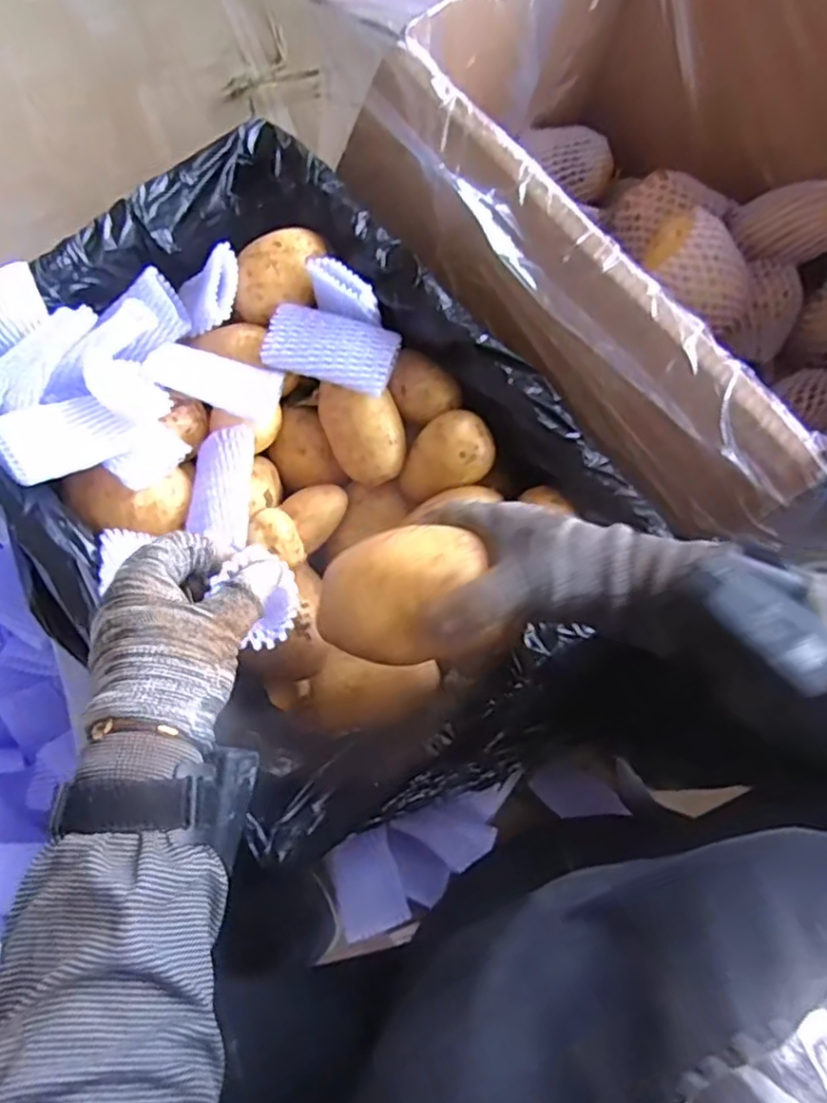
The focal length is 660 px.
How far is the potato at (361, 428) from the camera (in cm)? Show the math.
Endpoints: (330, 383), (372, 487)
Real span ≈ 9.2 cm
Apparent span = √((372 − 330)² + (487 − 383)²) = 112 px
Distance from the camera = focal length × real span / apparent span = 660 × 9.2 / 112 = 54.2 cm
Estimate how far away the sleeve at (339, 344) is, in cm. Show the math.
Endpoints: (266, 332), (394, 365)
Real span ≈ 10.5 cm
Apparent span = √((394 − 266)² + (365 − 332)²) = 132 px
Distance from the camera = focal length × real span / apparent span = 660 × 10.5 / 132 = 52.5 cm
